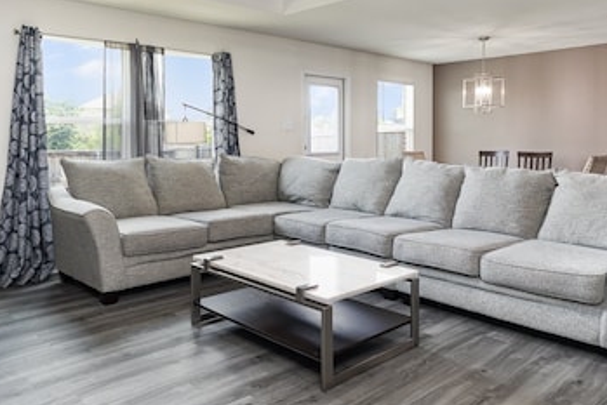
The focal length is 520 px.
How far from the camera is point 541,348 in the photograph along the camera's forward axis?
9.81 feet

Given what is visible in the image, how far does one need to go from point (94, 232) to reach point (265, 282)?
1.54 meters

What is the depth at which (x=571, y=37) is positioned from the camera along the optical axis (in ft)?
20.4

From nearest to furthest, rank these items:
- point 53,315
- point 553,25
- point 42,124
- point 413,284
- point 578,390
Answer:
point 578,390
point 413,284
point 53,315
point 42,124
point 553,25

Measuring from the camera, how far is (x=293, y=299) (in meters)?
2.72

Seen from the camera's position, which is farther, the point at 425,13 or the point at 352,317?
the point at 425,13

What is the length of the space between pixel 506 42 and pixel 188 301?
5.26 m

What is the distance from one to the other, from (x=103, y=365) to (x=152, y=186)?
216 centimetres

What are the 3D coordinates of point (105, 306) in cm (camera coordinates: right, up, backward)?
(-138, -71, -381)

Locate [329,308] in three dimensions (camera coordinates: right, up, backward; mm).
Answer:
(130, -496, -2550)

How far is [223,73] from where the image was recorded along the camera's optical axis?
5.61 meters

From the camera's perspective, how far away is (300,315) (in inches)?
124

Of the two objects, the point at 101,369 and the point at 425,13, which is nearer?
the point at 101,369

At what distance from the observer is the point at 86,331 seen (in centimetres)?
337

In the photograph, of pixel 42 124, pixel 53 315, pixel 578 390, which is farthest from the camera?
pixel 42 124

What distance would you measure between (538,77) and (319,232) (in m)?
5.00

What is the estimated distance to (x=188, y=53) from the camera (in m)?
5.43

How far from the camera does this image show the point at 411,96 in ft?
27.8

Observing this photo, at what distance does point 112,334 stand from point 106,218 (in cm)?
89

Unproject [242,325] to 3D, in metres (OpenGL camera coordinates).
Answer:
(-0.34, -0.68, -3.03)

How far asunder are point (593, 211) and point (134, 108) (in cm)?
402

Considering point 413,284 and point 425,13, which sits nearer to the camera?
point 413,284

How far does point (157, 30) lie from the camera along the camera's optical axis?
515 centimetres
